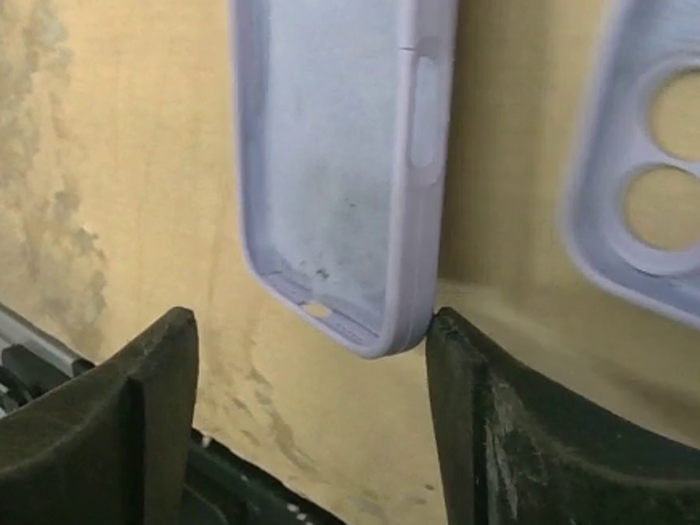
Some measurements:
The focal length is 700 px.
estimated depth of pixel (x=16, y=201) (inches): 13.2
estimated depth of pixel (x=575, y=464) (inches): 2.7
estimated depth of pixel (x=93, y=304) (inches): 12.1
